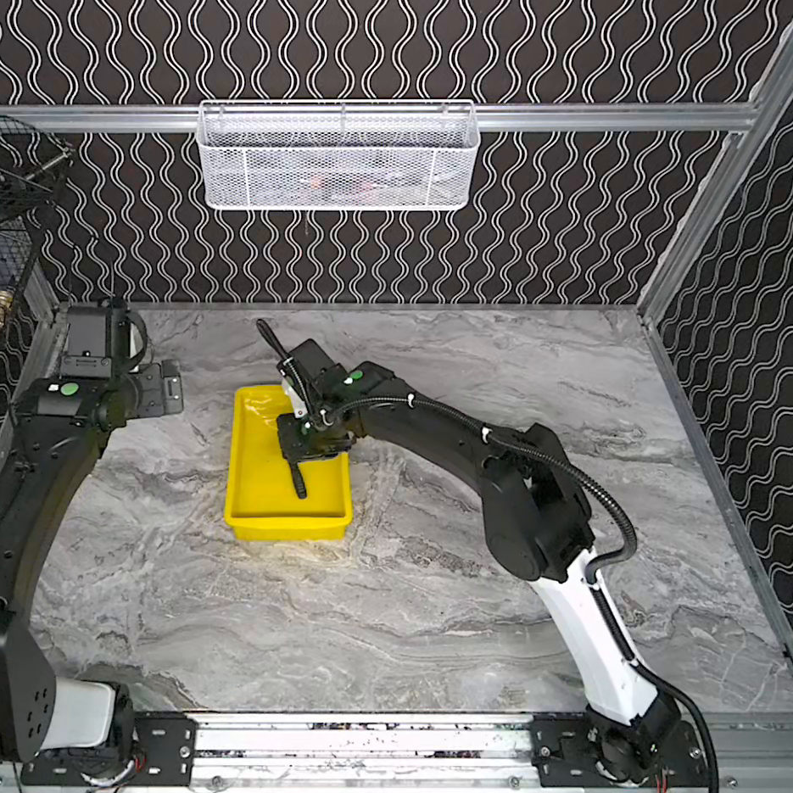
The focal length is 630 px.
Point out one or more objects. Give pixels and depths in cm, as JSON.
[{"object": "aluminium back crossbar", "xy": [24, 118], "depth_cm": 93.8}, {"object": "aluminium base rail", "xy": [235, 753], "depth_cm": 77.2}]
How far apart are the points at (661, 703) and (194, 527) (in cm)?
62.4
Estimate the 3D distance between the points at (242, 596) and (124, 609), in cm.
16.2
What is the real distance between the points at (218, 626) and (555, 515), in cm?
48.7
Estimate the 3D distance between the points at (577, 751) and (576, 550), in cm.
31.2
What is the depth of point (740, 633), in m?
0.854
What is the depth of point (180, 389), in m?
0.776
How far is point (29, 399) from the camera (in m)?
0.572
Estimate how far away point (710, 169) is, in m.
1.033
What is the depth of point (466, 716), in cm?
79.4
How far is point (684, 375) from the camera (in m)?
1.159
